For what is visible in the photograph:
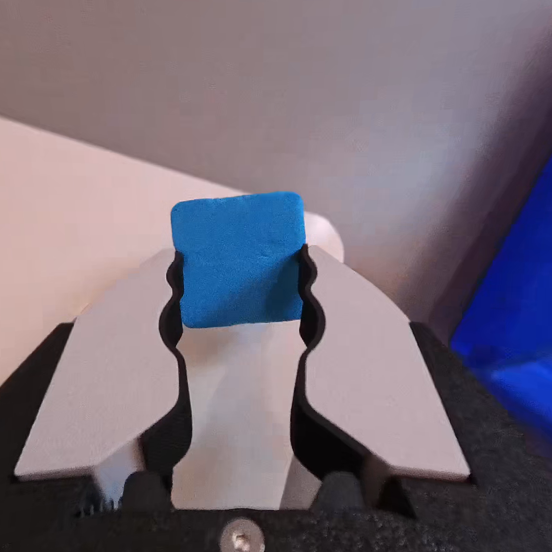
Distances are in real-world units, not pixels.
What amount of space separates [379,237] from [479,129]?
9.0cm

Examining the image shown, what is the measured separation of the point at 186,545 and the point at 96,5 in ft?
0.889

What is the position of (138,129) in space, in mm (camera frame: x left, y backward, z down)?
(77, -203, -81)

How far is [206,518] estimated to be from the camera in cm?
5.1

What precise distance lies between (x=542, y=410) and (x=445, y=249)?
91 millimetres

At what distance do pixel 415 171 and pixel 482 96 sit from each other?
6.5 centimetres

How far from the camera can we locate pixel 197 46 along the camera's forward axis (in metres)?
0.217

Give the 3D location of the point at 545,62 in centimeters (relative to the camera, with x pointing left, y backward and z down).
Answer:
(-16.0, -24.6, -12.9)

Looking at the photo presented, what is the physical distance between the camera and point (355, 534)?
0.051m

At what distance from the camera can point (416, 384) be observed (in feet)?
0.261

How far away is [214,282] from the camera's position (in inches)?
5.55

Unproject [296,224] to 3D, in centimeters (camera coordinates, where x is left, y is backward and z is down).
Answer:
(-0.7, -14.3, -1.9)

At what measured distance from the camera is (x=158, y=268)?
11.1cm

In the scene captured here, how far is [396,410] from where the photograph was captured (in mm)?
74

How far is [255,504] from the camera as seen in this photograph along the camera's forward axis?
0.578 feet

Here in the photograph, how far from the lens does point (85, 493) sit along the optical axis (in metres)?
0.057
